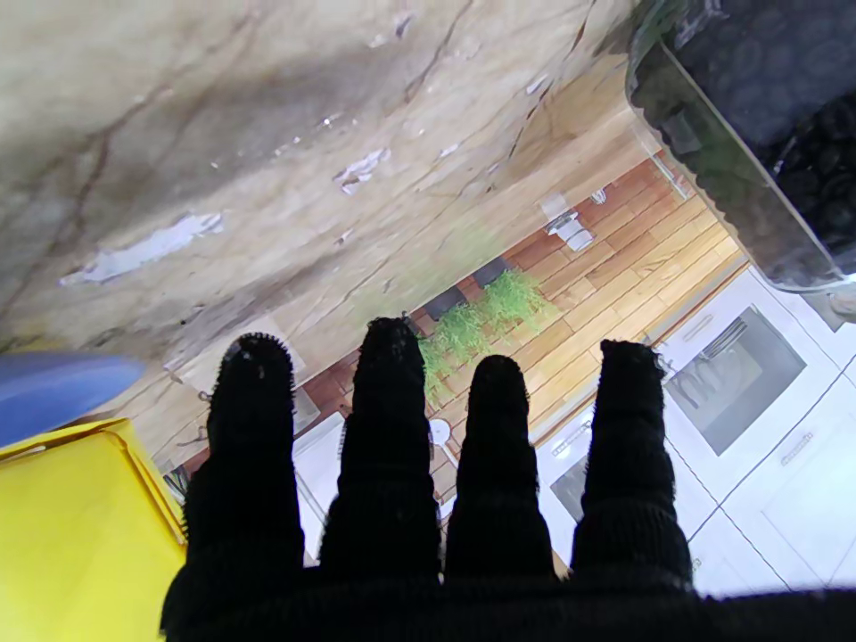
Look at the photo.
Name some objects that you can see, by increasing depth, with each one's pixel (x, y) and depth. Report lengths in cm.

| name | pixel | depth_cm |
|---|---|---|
| white cabinet | [562, 460] | 61.7 |
| white cabinet | [725, 563] | 61.9 |
| white cabinet | [742, 373] | 69.8 |

